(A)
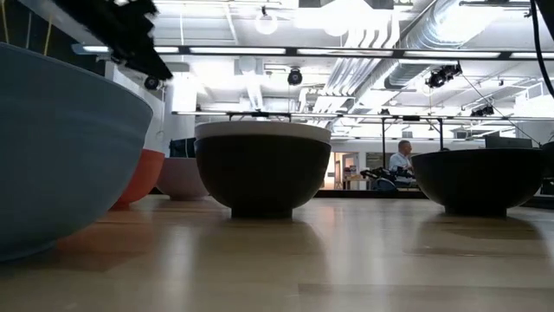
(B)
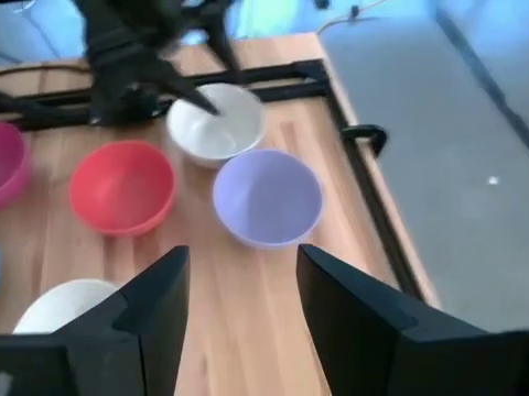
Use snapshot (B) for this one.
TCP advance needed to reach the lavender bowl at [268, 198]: 42 cm
